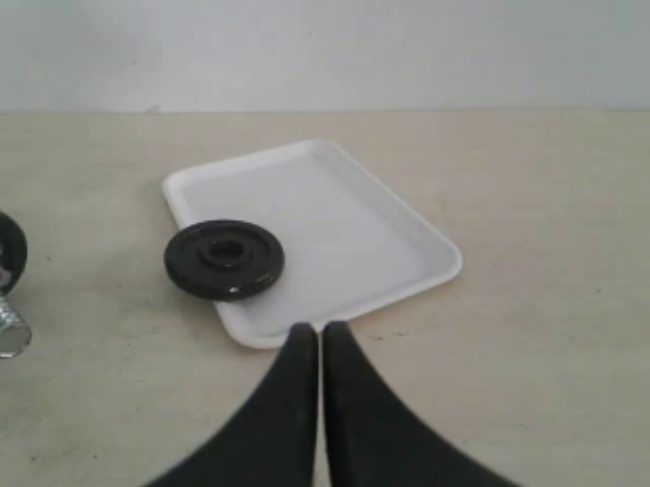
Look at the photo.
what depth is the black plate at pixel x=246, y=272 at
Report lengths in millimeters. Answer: 378 millimeters.
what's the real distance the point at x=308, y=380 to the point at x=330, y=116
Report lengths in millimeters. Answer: 601 millimeters.
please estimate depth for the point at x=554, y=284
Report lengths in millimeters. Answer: 396 millimeters.
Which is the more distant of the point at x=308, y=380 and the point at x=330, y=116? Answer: The point at x=330, y=116.
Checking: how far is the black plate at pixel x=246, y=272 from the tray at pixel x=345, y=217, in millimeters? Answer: 131 millimeters.
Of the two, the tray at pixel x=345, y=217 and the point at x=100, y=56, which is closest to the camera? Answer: The tray at pixel x=345, y=217.
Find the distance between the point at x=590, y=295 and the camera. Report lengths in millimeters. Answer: 386 millimeters.
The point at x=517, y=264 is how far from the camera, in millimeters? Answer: 417 millimeters.
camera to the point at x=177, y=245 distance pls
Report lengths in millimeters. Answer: 395 millimeters.
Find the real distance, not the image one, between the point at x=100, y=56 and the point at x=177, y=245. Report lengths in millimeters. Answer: 361 millimeters.
